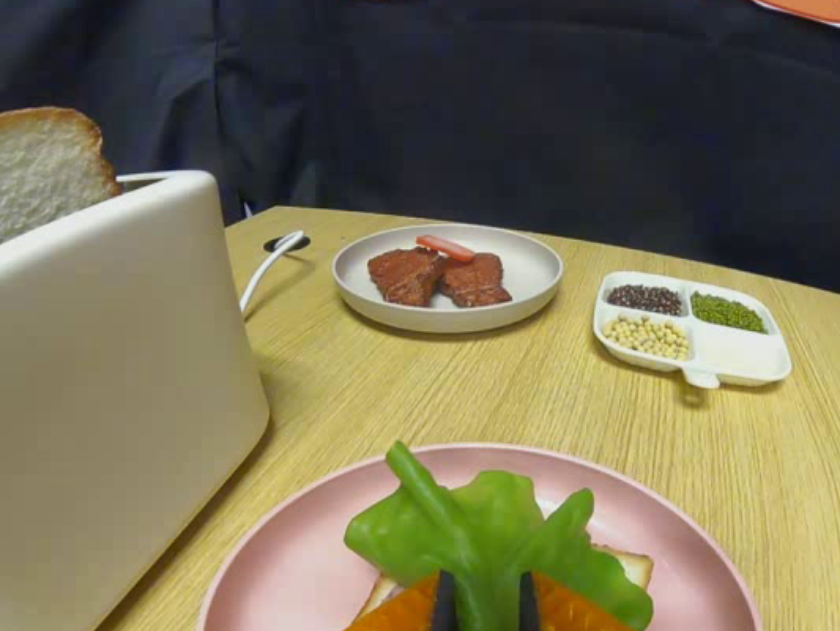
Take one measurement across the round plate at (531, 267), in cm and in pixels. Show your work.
True size ≈ 21.4 cm
Edge pixels: (334, 277), (560, 277)
Size in pixels = 560 - 334 = 226 px
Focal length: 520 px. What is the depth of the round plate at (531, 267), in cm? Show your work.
Distance = focal length × true size / size in pixels = 520 × 21.4 / 226 = 49.2 cm
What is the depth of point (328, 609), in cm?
17.7
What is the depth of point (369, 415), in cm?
31.9
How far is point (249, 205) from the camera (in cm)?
90.7
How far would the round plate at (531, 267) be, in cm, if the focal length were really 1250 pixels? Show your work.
Distance = focal length × true size / size in pixels = 1250 × 21.4 / 226 = 118.4 cm
